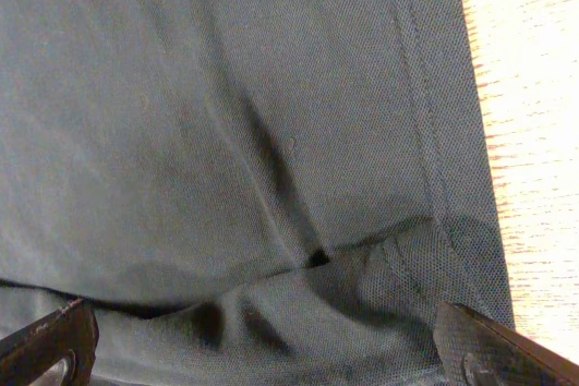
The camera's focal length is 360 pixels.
in-hand camera vertical offset from the tool axis to the fabric at [208, 164] (cm):
1.5 up
the fabric at [208, 164] left-right offset from the gripper axis (cm):
3.0 to the left
the fabric at [208, 164] depth (cm):
15.9
